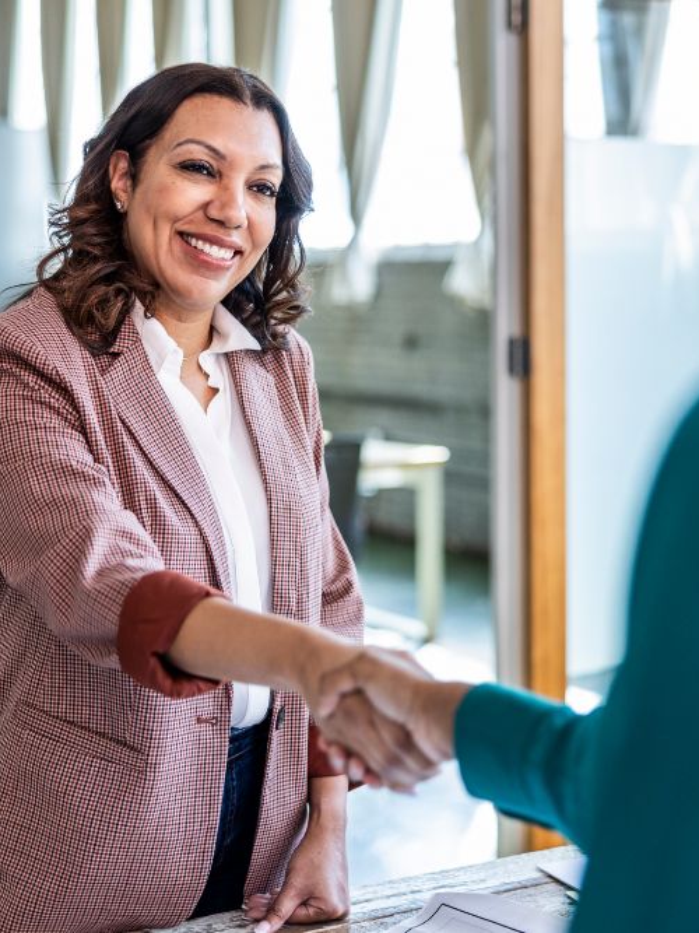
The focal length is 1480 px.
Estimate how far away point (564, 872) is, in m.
1.628
